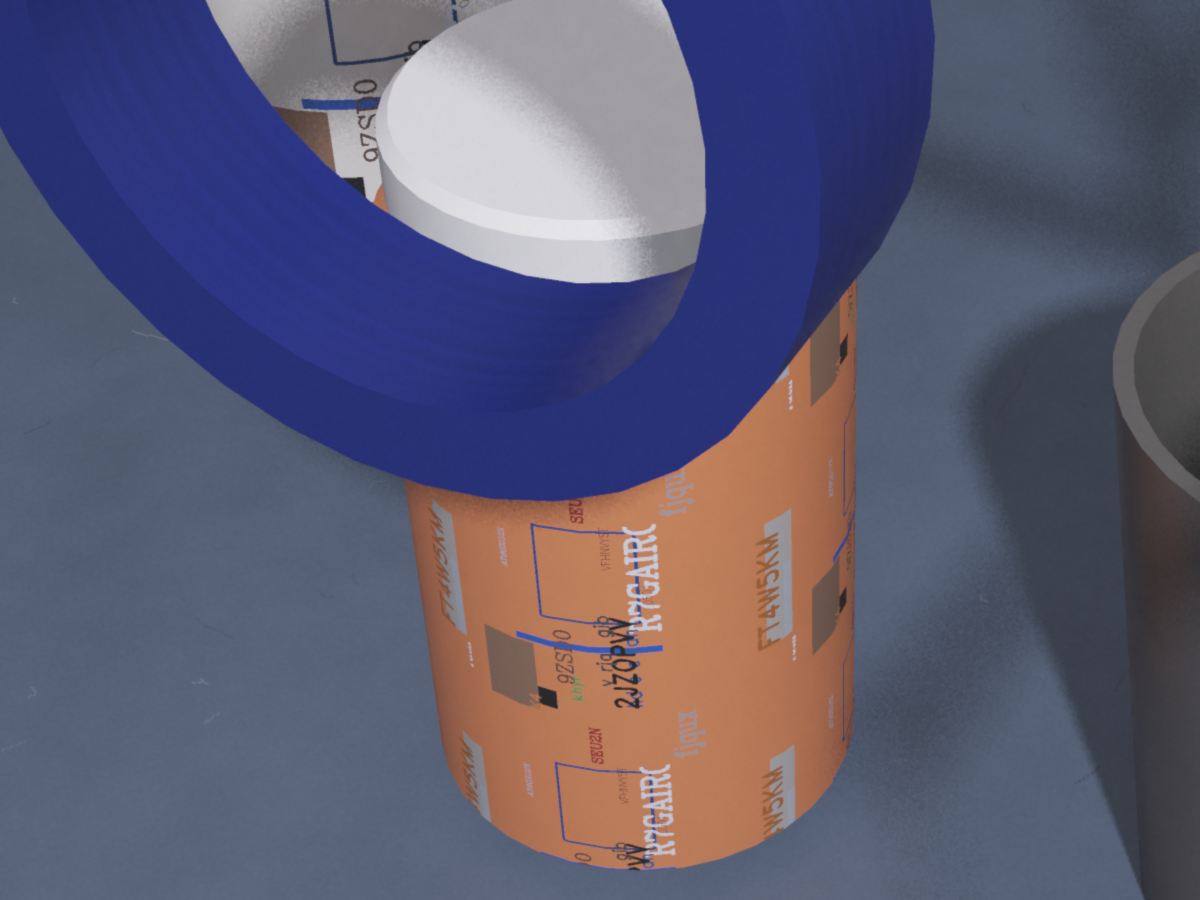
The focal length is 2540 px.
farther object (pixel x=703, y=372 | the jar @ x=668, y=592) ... The jar @ x=668, y=592
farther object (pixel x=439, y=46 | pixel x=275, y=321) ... Pixel x=439, y=46
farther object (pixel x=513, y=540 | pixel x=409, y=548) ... Pixel x=409, y=548
